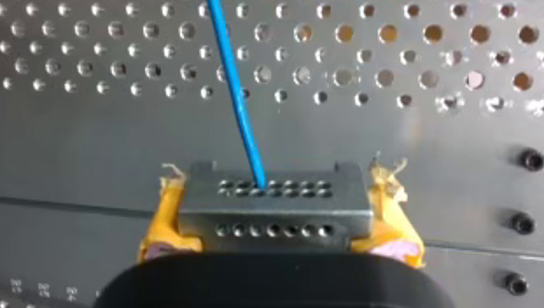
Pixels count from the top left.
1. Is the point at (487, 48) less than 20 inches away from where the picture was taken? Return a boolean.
True
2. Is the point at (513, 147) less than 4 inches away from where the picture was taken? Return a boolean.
False
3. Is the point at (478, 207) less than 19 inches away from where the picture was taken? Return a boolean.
True
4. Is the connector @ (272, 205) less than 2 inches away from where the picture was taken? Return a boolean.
False
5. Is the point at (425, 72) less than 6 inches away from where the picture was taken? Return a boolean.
False
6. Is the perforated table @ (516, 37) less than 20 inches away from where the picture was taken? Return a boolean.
True
